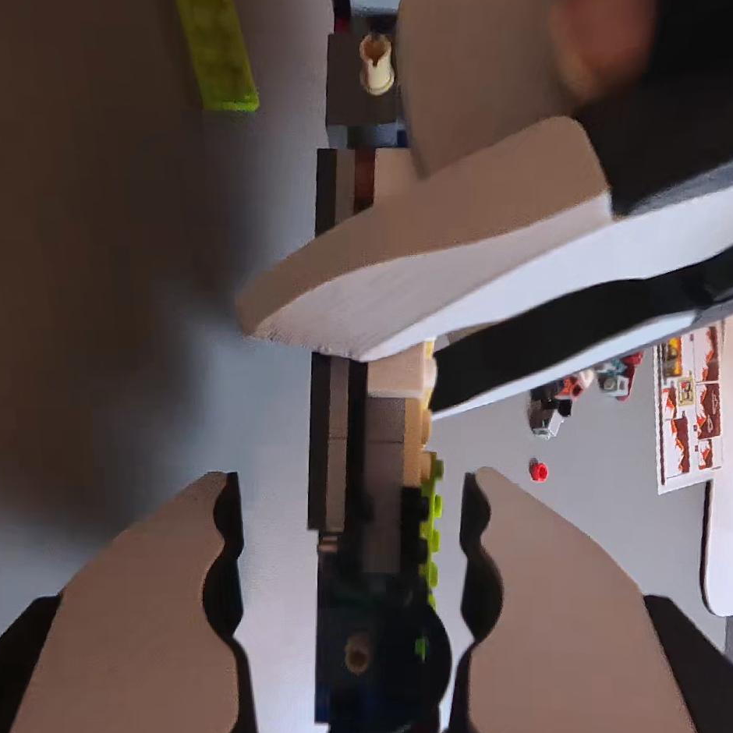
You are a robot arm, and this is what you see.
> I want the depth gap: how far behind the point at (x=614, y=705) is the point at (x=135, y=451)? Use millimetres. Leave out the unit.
92
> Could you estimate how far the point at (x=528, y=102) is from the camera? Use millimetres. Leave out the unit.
104
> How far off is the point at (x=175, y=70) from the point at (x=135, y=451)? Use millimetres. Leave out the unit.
101
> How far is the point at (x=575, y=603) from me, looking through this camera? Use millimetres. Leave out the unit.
86
